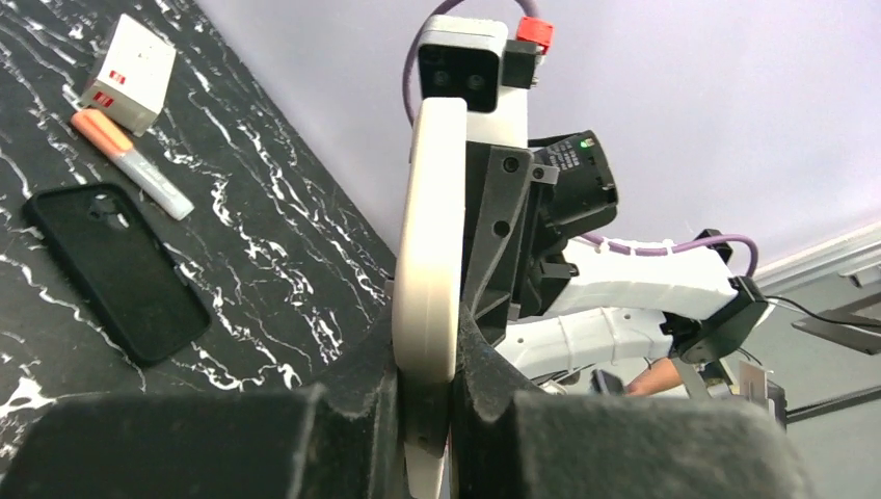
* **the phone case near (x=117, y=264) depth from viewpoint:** 353 mm
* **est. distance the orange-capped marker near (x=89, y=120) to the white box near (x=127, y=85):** 50 mm
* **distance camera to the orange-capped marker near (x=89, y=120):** 377 mm
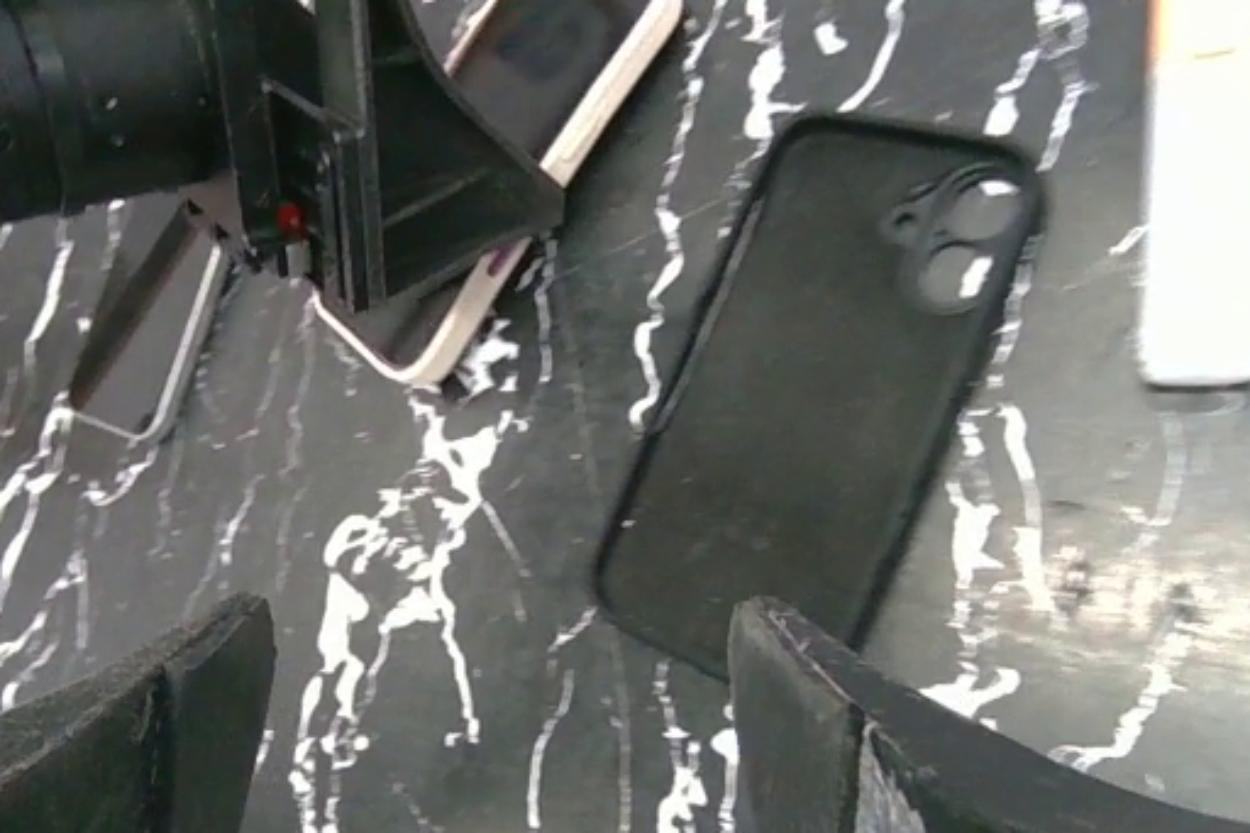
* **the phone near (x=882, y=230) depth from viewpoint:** 277 mm
